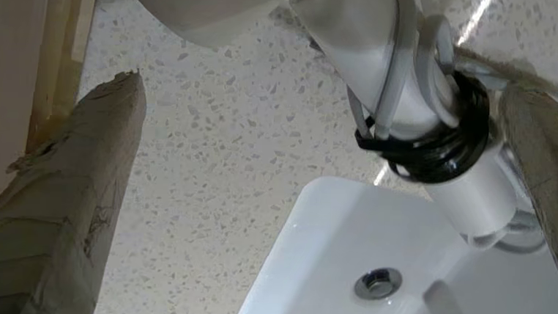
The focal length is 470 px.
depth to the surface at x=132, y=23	23 cm
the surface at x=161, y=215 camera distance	30 cm
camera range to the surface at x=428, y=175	23 cm
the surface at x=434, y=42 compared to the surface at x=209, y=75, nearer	The surface at x=434, y=42
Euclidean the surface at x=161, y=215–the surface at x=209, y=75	10 cm
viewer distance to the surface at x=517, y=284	49 cm
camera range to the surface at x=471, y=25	25 cm
